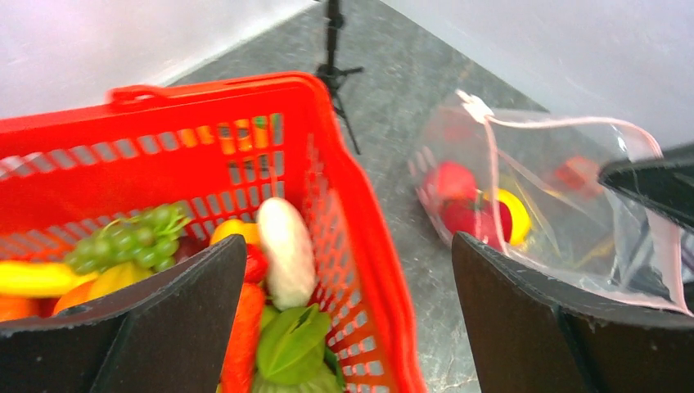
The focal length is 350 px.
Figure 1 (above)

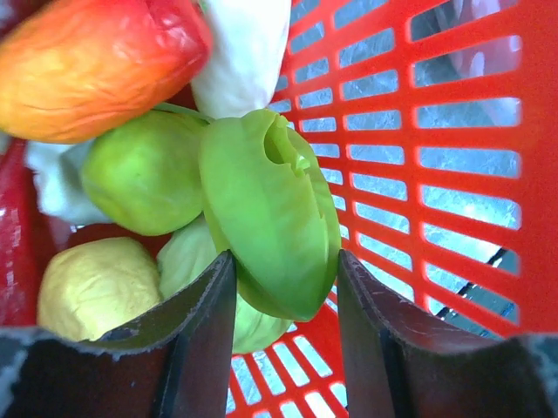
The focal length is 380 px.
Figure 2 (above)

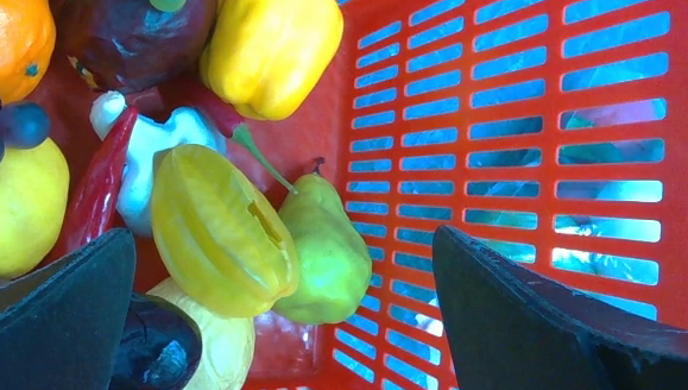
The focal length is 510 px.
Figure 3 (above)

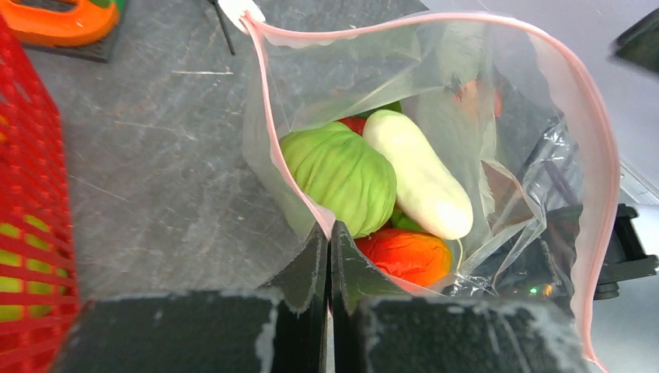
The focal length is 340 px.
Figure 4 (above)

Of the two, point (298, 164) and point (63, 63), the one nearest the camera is point (298, 164).
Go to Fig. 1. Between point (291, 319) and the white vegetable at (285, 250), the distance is 6.8 cm.
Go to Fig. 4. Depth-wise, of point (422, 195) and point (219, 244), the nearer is point (422, 195).
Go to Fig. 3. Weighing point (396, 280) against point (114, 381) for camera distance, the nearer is point (114, 381).
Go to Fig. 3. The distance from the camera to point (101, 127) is 25.2 cm.
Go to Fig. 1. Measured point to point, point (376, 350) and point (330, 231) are 10.6 cm apart.
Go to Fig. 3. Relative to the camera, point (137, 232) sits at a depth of 27.2 cm.
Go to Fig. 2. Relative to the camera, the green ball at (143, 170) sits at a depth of 19.1 cm.
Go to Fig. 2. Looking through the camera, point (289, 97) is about 23.0 cm away.
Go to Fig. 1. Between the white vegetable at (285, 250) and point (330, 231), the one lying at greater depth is the white vegetable at (285, 250).
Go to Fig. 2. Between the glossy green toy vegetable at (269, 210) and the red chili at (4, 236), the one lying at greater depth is the red chili.
